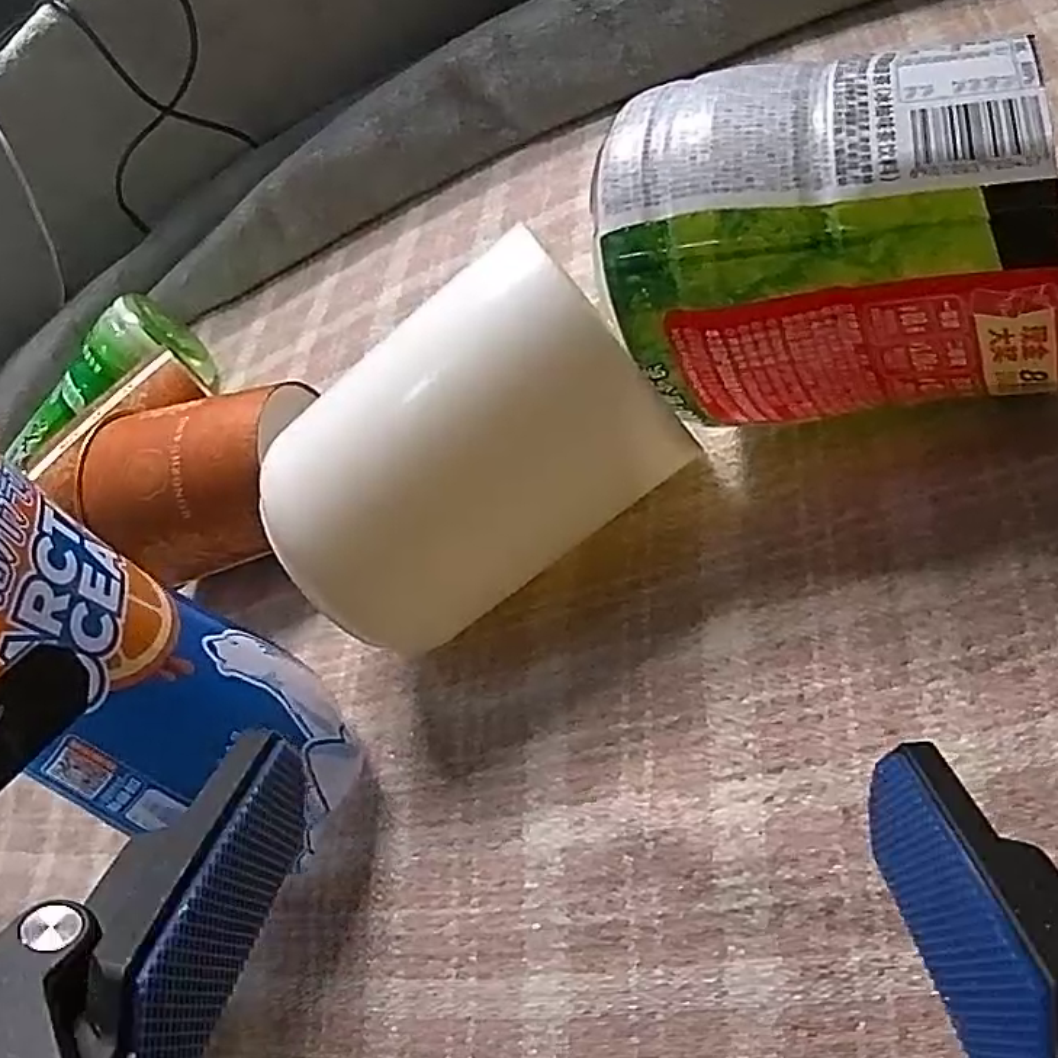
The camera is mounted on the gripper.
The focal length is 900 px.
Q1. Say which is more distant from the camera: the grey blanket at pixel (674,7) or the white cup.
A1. The grey blanket

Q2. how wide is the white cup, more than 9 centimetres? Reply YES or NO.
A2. NO

